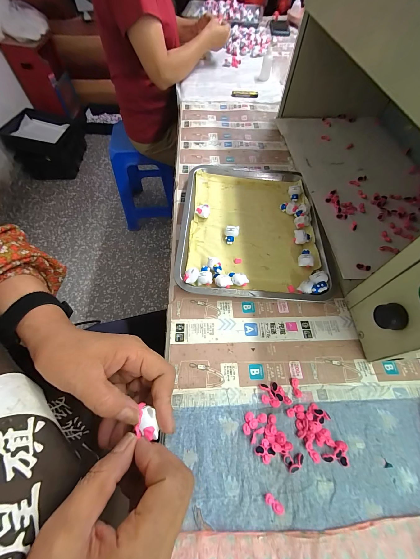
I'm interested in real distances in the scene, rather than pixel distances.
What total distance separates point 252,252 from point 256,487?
12.89 inches

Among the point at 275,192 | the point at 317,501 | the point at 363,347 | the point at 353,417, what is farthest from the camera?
the point at 275,192

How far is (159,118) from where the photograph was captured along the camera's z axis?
0.89 metres

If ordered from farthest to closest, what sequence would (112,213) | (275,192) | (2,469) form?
(112,213) → (275,192) → (2,469)

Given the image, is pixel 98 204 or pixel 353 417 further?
pixel 98 204

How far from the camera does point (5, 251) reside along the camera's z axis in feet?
0.81

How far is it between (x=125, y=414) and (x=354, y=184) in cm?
60.1

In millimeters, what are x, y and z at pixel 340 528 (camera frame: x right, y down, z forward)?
(138, 262, 241)

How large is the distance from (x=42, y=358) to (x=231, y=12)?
1.61m

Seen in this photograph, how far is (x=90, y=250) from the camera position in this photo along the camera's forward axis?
1.31 metres

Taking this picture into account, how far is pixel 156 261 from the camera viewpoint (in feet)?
4.21

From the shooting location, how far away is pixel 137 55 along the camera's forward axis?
70.2cm

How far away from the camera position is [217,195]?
488 millimetres

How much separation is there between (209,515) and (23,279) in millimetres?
327

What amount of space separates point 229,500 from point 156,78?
1.03m

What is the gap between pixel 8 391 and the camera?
18.0 centimetres

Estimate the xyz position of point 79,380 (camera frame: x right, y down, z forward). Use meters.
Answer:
(-0.109, 0.085, 0.192)

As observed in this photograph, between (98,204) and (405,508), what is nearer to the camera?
(405,508)

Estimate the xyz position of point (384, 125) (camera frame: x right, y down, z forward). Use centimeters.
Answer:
(46.1, -40.7, 60.6)

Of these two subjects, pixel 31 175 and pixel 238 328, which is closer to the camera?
pixel 238 328

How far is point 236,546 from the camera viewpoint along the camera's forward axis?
234mm

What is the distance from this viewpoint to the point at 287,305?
36.7cm

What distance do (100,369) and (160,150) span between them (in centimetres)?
100.5
